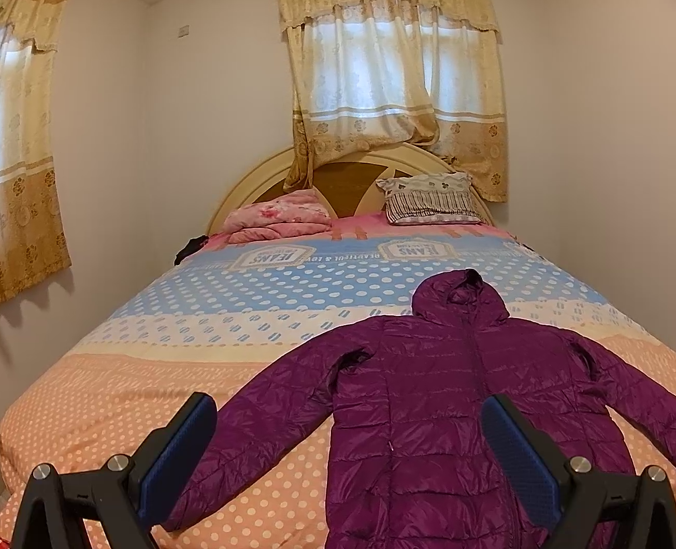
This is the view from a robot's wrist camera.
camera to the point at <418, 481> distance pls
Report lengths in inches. 11.4 in
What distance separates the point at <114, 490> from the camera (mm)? 48 mm
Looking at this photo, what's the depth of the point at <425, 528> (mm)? 231 mm
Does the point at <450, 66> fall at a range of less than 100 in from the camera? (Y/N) Y
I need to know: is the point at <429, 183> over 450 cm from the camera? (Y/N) N
